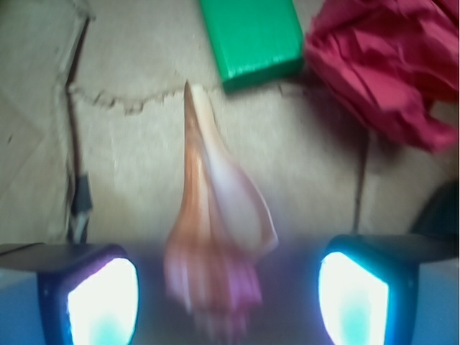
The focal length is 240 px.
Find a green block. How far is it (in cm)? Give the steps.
Pixel: (251, 35)
Opposite edges: (211, 47), (299, 23)
Span in the image = sqrt((299 - 211)^2 + (47 - 23)^2) = 91 px
Real span ≈ 3.0 cm
Depth = focal length * real span / span in the image = 240 * 3.0 / 91 = 7.9 cm
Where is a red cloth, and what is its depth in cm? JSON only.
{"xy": [389, 65], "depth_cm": 5.4}
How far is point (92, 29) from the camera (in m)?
0.088
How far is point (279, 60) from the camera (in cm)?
7.4
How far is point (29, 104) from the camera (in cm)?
8.7
